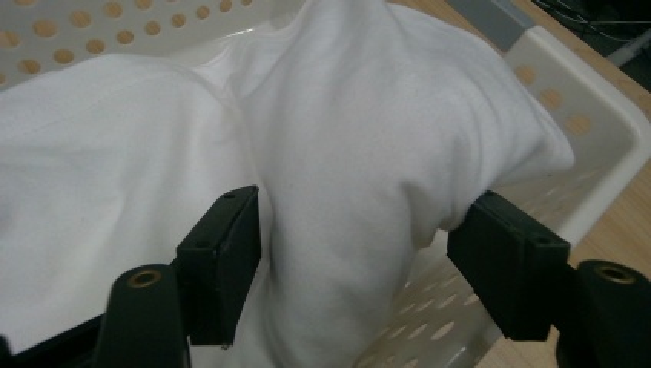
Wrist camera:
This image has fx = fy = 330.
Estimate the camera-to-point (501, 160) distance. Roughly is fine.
0.08 m
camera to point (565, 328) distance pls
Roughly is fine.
0.06 m
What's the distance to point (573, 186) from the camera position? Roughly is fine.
0.13 m
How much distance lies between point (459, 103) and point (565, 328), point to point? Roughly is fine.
0.05 m
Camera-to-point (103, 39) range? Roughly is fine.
0.17 m
